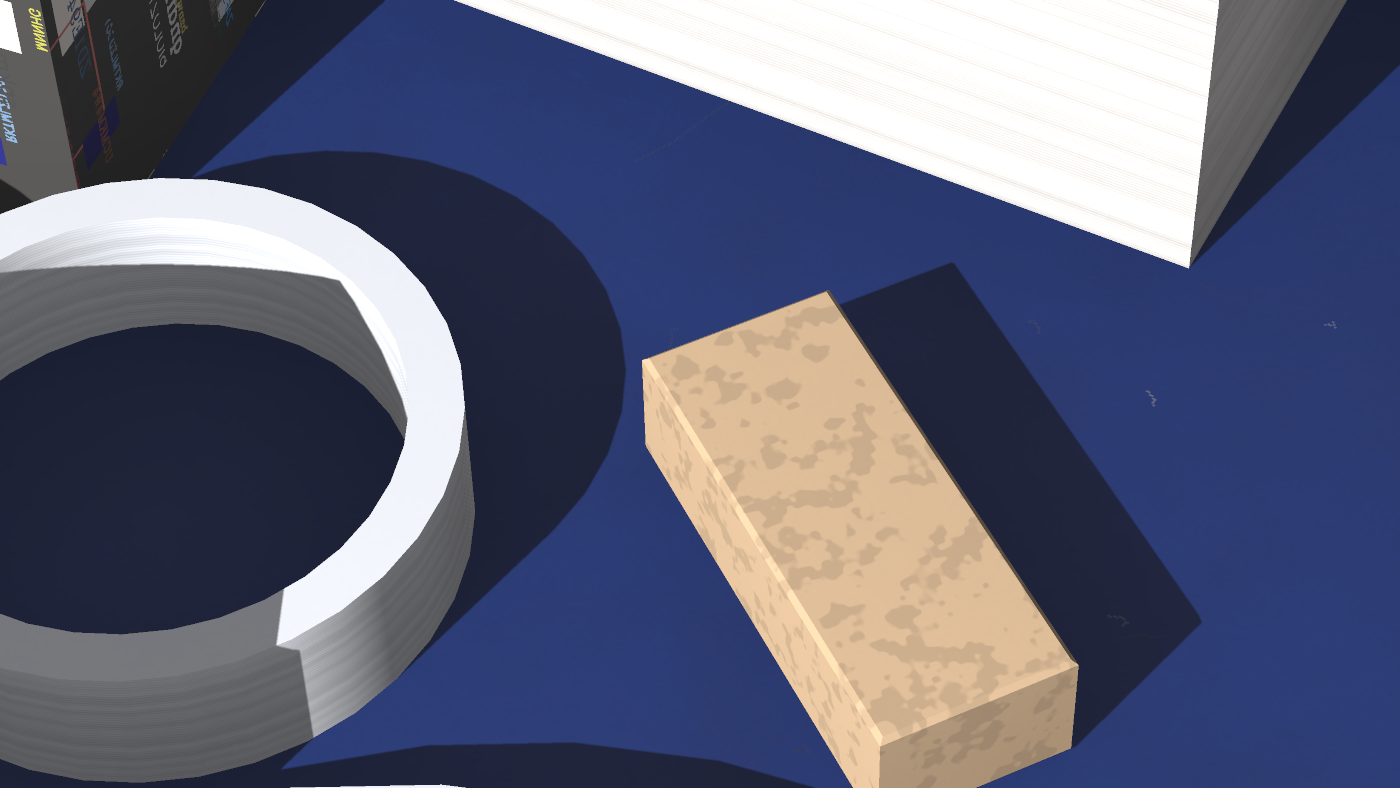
1. If you measured straight from the box at (857, 553) to point (54, 145) with a ruler, what would you get?
Approximately 5.5 inches.
2. Which of the two, point (571, 3) or the box at (857, 553), is further from the camera?
It's point (571, 3).
3. How much distance lies between point (948, 587) and point (367, 664), point to point?
Around 3.2 inches, point to point.
4. I need the actual distance from point (959, 783) to point (571, 3), not the on-screen one.
Looks like 6.2 inches.
5. Estimate how far from the lens point (948, 587) is.
Approximately 21.9 inches.
6. If I'm looking through this camera, how far away is point (54, 145)?
Estimated at 23.8 inches.
7. What is the distance between the camera and point (1022, 190)?
The camera is 24.6 inches from point (1022, 190).
8. Estimate the distance from the camera to point (925, 85).
That's 24.4 inches.
